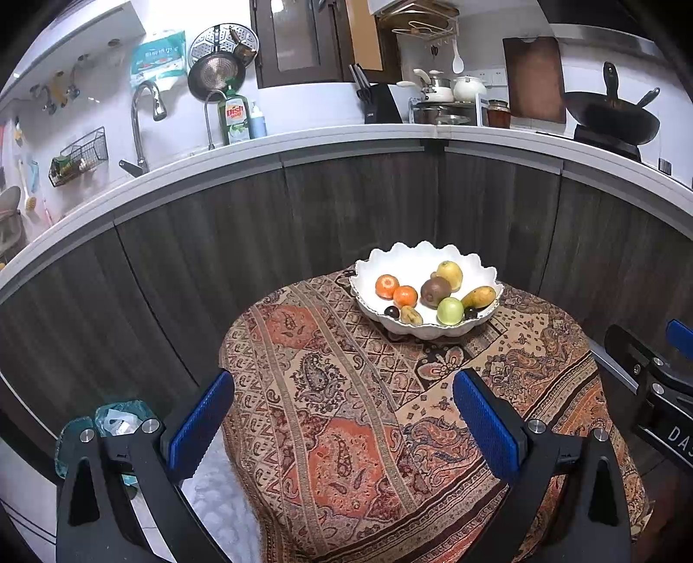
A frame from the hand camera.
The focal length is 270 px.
Along the viewing direction, how far away is point (202, 314)? Write numbers in words. Answer: Twenty-three inches.
I need to know: is point (313, 503) nearer the camera than point (336, 360) is? Reply YES or NO. Answer: YES.
What depth would a depth sensor at the camera report for point (291, 86)? Write numbers in words. Answer: Thirty-three inches.
From the camera's point of view, is point (211, 319) more than 10 inches away? Reply YES or NO. Answer: YES.
Checking: how far is point (332, 153) from my camera right now? Write numbers in words. Answer: Twenty-two inches.
Is the camera more than 30 inches away from point (328, 335)? Reply YES or NO. Answer: NO.
